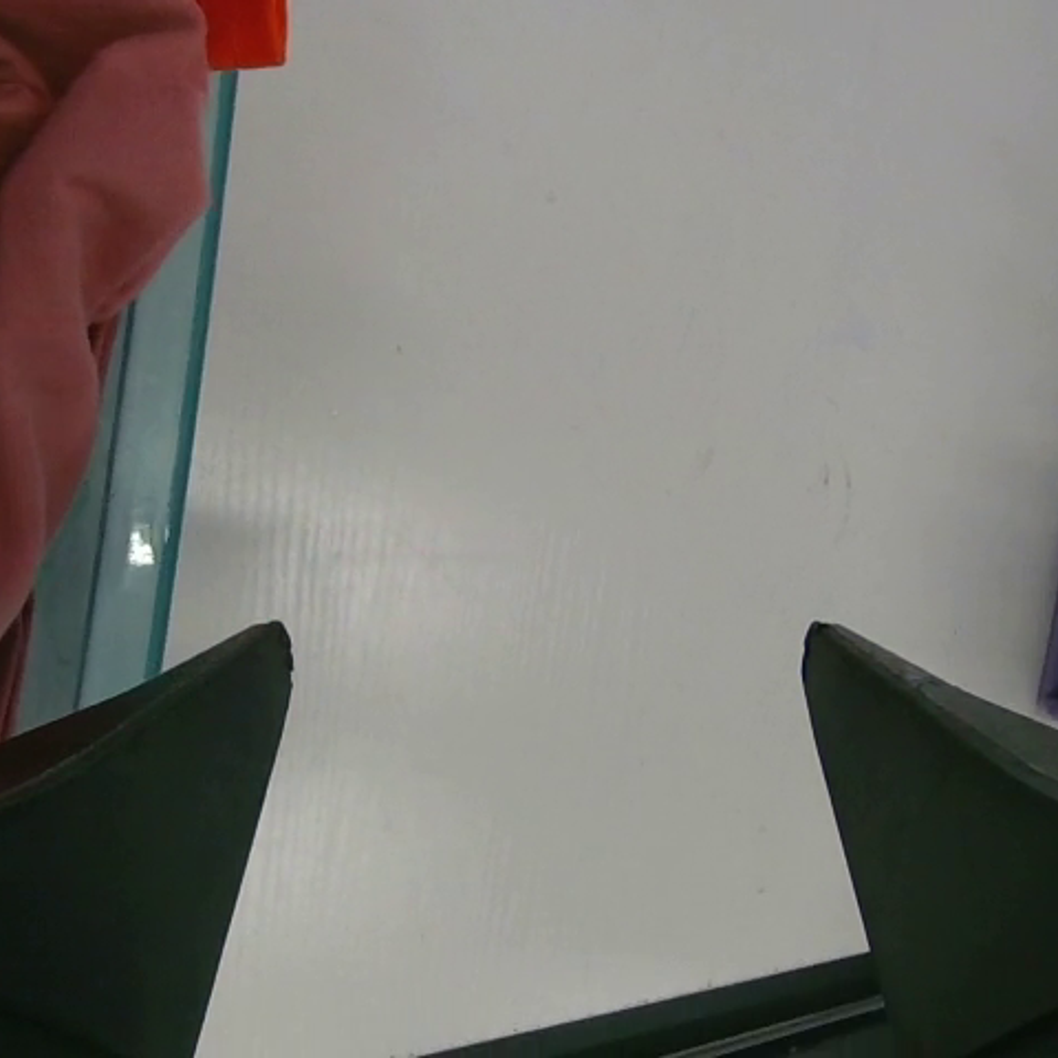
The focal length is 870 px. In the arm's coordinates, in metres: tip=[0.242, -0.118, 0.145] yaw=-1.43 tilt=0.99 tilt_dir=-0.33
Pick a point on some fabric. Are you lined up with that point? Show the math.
Fabric: at (243, 34)
Where the gripper would land if lowered straight down: (277, 591)
Error right in the picture ≈ -0.038 m
Error up in the picture ≈ 0.107 m
Picture right, in the arm's axes = (cos(yaw), sin(yaw)) = (cos(-1.43), sin(-1.43)) = (0.140, -0.990)
Picture up, in the arm's axes = (-sin(yaw), cos(yaw)) = (0.990, 0.140)
Move = error right × picture right + error up × picture up = -0.038 × (0.140, -0.990) + 0.107 × (0.990, 0.140) = (0.101, 0.053) m
Goal = tip + move = (0.242, -0.118) + (0.101, 0.053) = (0.343, -0.065) m
Length of the move = √(0.101² + 0.053²) = 0.114 m
Lined up (within 0.02 m)? 0.114 ≥ 0.02, so no
